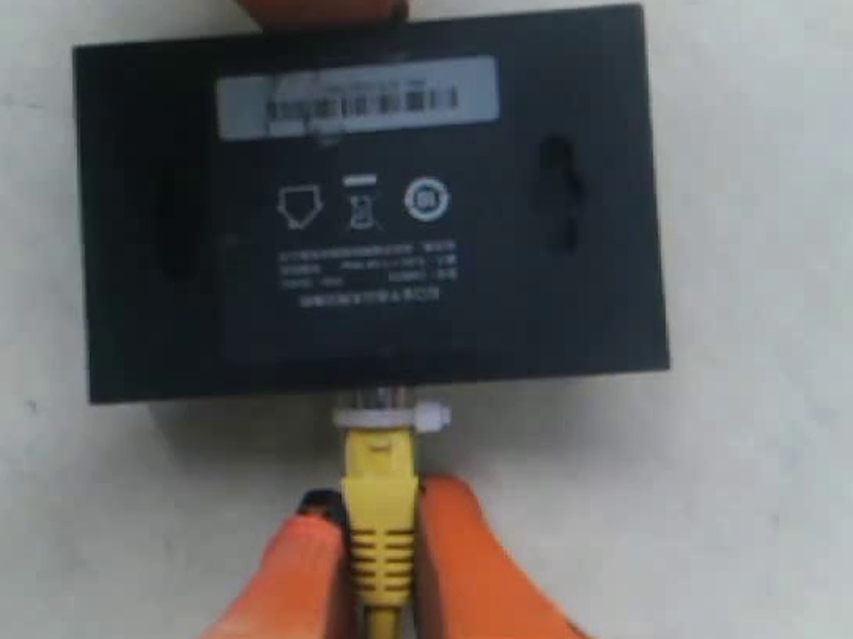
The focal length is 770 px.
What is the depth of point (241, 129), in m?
0.114
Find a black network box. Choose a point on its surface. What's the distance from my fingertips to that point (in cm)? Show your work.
Where the fingertips would meet: pixel (384, 558), depth ≈ 12.0 cm
Black network box: pixel (405, 203), depth ≈ 11.3 cm
Forward = object depth - fingertip depth = 11.3 - 12.0 = -0.7 cm
Right of the fingertips ≈ 0.3 cm
Down from the fingertips ≈ -5.4 cm
Distance = √(forward² + right² + down²) = √((-0.7)² + 0.3² + (-5.4)²) = 5.5 cm
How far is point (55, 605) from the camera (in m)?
0.130
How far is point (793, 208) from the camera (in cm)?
13.9
